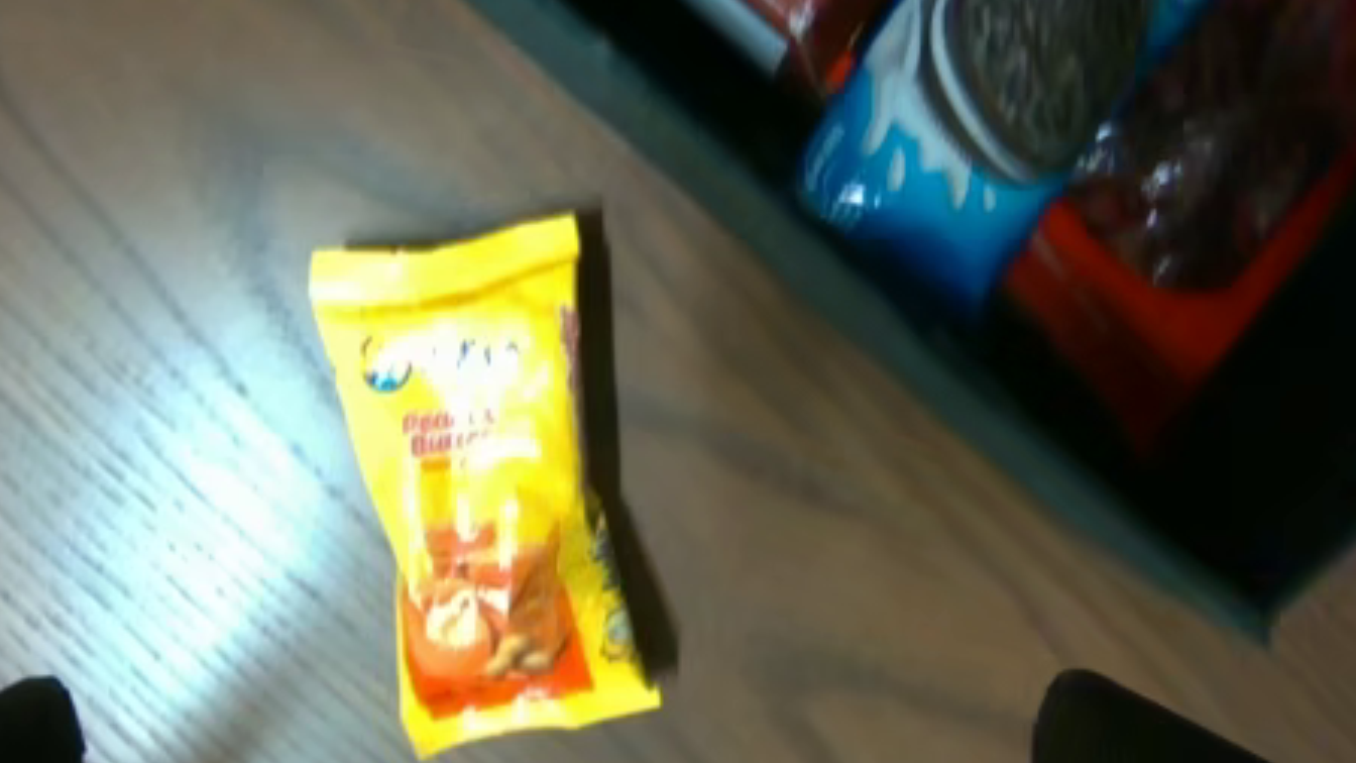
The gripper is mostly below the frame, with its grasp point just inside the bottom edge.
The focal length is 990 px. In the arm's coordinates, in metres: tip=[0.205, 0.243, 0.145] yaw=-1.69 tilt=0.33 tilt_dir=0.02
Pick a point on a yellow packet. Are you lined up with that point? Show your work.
Yellow packet: at (488, 485)
Going straight down, the gripper lands at: (576, 481)
Offset right in the image: about -0.020 m
Offset up in the image: about 0.000 m
Image right, in the arm's axes = (cos(yaw), sin(yaw)) = (cos(-1.69), sin(-1.69)) = (-0.119, -0.993)
Image up, in the arm's axes = (-sin(yaw), cos(yaw)) = (0.993, -0.119)
Move = offset right * image right + offset up * image up = -0.020 * (-0.119, -0.993) + 0.000 * (0.993, -0.119) = (0.002, 0.020) m
Goal = tip + move = (0.205, 0.243) + (0.002, 0.020) = (0.207, 0.263) m
Distance to move = sqrt(0.002^2 + 0.020^2) = 0.02010 m
Lined up (within 0.02 m)? 0.02010 >= 0.02, so no
